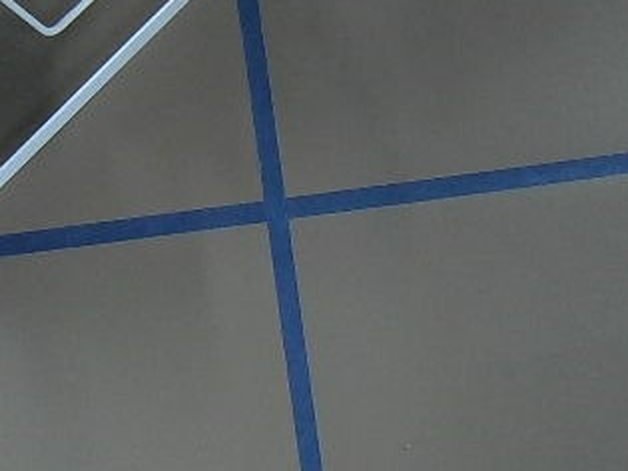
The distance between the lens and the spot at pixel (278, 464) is 41.2 centimetres.
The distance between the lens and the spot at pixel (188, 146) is 42.9 centimetres.
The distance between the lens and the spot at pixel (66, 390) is 41.4 centimetres.
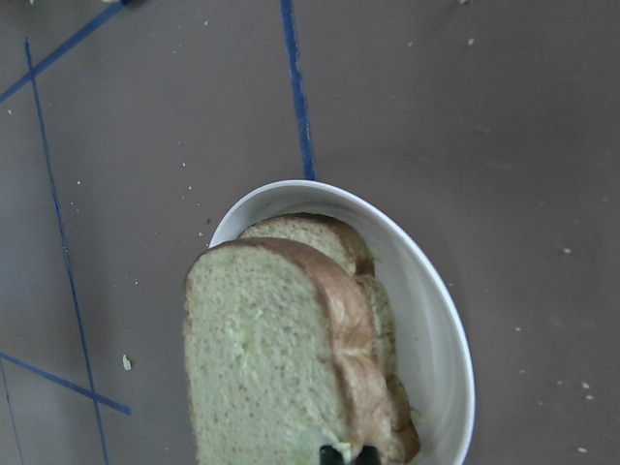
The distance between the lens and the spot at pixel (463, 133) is 21.7 centimetres.
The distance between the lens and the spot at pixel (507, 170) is 20.7 centimetres.
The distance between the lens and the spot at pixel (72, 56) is 46.1 centimetres.
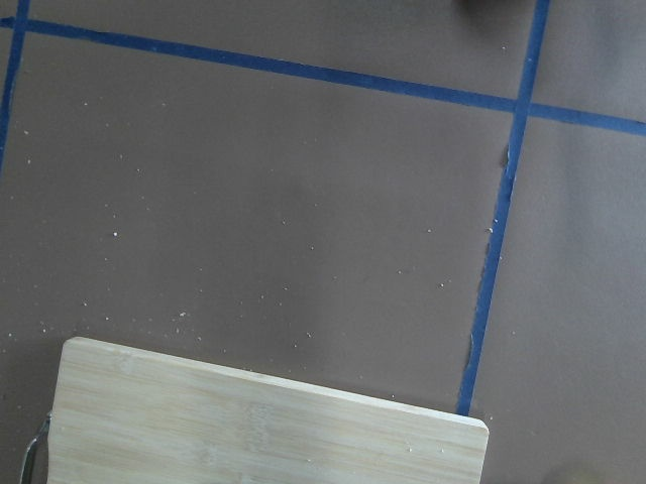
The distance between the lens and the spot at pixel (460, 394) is 36.6 centimetres.
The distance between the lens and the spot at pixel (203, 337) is 37.5 centimetres.
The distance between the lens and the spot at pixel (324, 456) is 35.7 centimetres.
